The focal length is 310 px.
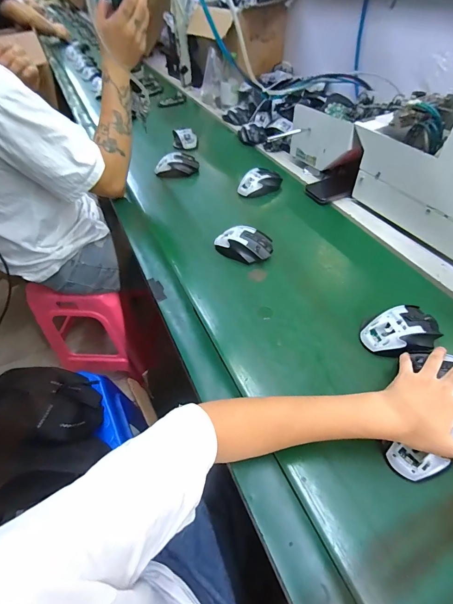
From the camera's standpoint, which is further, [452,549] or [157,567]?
[157,567]

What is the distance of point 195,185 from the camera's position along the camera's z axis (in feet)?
2.731

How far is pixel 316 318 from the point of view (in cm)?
51.2

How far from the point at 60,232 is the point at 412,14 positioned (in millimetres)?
1005

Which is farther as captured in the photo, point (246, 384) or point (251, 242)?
point (251, 242)

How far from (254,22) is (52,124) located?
83.4cm

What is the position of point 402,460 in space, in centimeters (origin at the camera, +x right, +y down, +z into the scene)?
(20.1, 18.1, 34.8)

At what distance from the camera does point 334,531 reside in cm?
32.1

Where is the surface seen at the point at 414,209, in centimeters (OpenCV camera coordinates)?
(36.5, -17.9, 60.6)

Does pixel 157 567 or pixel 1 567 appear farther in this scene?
pixel 157 567

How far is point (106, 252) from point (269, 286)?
21.61 inches

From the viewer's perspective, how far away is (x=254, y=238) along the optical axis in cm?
60.9

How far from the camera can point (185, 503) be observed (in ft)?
0.965

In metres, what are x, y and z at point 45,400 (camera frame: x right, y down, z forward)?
(-0.337, 0.185, 0.578)

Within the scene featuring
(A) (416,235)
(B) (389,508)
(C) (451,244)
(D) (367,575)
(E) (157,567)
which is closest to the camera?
(D) (367,575)

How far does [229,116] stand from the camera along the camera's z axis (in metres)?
1.101

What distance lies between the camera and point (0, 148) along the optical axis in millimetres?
598

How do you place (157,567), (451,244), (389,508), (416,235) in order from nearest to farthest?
(389,508) < (157,567) < (451,244) < (416,235)

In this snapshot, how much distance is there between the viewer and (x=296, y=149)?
848 millimetres

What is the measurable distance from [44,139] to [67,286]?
0.427 metres

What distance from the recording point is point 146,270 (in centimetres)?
58.3

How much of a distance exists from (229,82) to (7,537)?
55.05 inches

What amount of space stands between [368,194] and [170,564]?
2.536 ft
